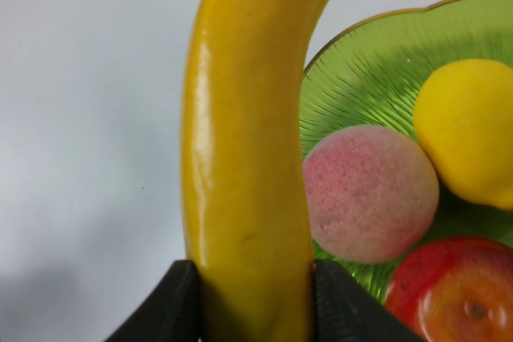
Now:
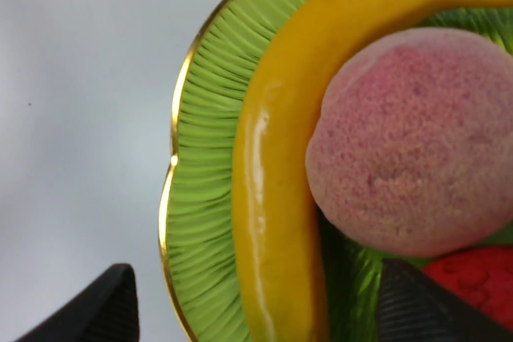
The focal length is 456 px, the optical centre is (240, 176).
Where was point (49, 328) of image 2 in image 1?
on the gripper
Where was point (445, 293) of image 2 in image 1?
on the gripper
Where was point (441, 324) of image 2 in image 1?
on the gripper
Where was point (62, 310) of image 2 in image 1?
on the gripper
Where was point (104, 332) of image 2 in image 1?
on the gripper
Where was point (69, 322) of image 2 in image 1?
on the gripper
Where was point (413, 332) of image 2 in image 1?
on the gripper
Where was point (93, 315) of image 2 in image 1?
on the gripper
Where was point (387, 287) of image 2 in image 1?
on the gripper
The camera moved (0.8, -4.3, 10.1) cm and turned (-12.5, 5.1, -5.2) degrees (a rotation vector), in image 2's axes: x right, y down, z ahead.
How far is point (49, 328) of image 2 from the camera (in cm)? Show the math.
In image 1: it moves with the camera, so can't triangulate
Depth by eye: about 8.5 cm
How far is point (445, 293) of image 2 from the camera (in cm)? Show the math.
In image 1: it moves with the camera, so can't triangulate
Depth by eye: about 9.4 cm
